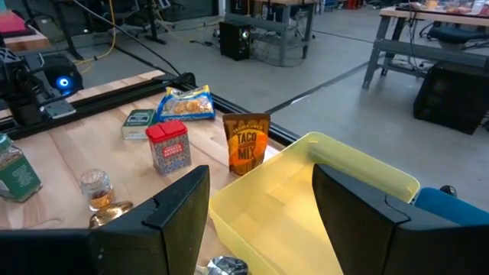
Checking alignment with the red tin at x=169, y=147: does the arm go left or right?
Left
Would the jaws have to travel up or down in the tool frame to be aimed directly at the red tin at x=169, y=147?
Down
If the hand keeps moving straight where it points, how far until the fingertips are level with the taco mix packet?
29.8 cm
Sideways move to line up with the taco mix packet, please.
Left 0.6 cm
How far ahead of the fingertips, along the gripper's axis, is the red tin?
29.9 cm
